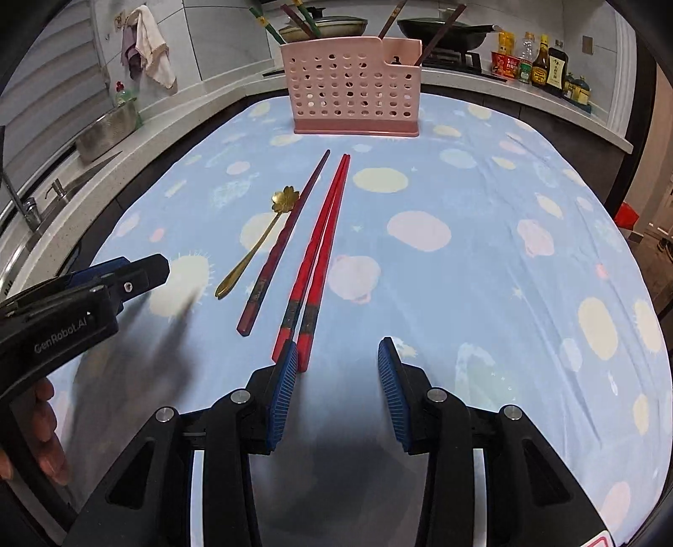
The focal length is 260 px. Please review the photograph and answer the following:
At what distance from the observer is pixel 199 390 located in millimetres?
129

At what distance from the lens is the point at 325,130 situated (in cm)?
32.8

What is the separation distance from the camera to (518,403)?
105mm

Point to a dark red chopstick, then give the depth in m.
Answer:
(283, 237), 0.197 m

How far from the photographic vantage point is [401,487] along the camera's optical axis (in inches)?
3.56

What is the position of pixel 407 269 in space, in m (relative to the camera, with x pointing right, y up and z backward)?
(0.046, 0.009, -0.167)

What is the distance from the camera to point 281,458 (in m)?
0.104

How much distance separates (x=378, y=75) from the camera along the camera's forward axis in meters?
0.250

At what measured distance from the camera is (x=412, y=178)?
0.236 metres

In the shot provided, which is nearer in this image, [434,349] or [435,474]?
[435,474]

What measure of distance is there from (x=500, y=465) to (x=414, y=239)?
161 mm

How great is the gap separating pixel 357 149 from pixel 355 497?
325mm

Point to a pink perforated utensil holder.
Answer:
(350, 99)

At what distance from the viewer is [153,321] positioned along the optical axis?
0.161 meters

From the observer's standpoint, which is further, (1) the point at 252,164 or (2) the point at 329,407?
(1) the point at 252,164

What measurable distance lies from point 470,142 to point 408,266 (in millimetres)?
266

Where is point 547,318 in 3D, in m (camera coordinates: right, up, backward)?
(0.140, -0.024, -0.132)

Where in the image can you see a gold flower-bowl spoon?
(260, 243)

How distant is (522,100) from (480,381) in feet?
2.489

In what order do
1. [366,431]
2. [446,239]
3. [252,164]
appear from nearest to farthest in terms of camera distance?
[366,431]
[446,239]
[252,164]
